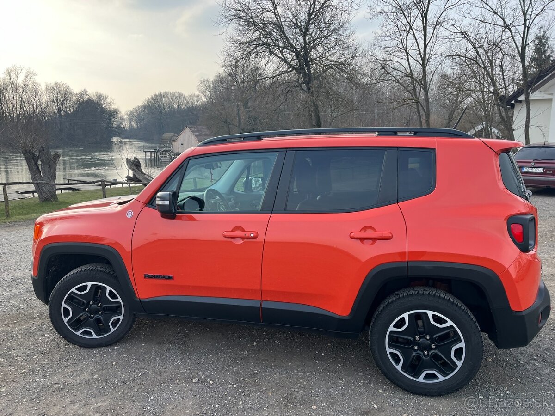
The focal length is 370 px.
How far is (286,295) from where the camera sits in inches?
111

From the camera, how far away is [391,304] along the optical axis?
8.59ft

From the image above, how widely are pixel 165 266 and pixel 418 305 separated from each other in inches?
77.8

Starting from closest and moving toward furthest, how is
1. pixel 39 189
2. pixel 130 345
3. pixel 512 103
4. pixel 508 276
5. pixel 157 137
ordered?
pixel 508 276, pixel 130 345, pixel 39 189, pixel 512 103, pixel 157 137

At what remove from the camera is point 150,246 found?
3059mm

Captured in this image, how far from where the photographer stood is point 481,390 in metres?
2.67

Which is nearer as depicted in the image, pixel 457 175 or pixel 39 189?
pixel 457 175

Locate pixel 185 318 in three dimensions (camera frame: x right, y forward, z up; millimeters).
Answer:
(-783, 3141, -945)

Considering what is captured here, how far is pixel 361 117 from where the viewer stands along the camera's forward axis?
88.9ft

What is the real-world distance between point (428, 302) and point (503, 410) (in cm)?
86

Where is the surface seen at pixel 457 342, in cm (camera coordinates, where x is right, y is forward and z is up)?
(124, 253, -93)

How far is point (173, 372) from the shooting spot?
2951 millimetres

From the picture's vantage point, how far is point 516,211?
94.7 inches

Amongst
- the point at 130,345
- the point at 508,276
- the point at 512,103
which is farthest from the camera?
the point at 512,103

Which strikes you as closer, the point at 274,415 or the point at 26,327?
the point at 274,415

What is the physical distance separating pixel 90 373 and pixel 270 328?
4.87 feet

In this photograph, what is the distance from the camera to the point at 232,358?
3.14 m

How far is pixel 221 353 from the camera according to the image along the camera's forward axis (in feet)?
10.6

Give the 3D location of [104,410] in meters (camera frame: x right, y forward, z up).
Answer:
(-1.19, 2.53, -1.39)

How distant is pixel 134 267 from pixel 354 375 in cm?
201

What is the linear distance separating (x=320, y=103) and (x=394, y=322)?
17.2m

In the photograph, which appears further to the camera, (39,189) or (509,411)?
(39,189)

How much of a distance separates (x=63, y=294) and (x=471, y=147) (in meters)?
3.53
